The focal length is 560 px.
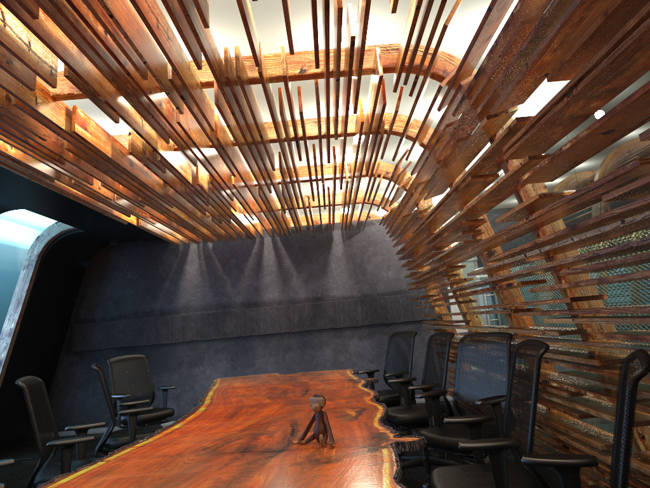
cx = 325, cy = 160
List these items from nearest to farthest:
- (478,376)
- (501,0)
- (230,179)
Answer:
(501,0) < (478,376) < (230,179)

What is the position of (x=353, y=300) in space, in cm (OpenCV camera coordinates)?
(49, 241, 957)

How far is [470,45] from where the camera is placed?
120 inches

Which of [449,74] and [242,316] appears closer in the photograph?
[449,74]

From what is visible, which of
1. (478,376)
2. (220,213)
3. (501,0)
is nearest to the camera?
(501,0)

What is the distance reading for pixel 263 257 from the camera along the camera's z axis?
9808 mm

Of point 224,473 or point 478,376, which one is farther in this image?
point 478,376

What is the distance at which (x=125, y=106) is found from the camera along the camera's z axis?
3947 millimetres

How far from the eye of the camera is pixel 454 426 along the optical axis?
4.23 metres

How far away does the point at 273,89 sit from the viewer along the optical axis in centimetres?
526

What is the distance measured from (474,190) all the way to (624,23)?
2464 mm

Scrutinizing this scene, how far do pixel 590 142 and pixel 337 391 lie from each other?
3.45 meters

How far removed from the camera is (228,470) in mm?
2519

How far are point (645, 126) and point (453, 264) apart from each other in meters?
2.50

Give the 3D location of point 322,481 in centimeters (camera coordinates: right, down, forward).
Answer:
(-1, 128, 222)

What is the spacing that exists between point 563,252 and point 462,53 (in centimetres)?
215

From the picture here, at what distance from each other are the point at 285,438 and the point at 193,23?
231 centimetres

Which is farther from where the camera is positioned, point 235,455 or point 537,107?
point 537,107

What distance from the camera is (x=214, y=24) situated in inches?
159

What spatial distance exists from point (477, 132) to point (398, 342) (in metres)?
4.00

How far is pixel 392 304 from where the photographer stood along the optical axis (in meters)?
9.55

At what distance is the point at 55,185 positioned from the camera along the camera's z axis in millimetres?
5463

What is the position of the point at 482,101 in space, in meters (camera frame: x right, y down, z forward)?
(0.98, -0.37, 3.48)
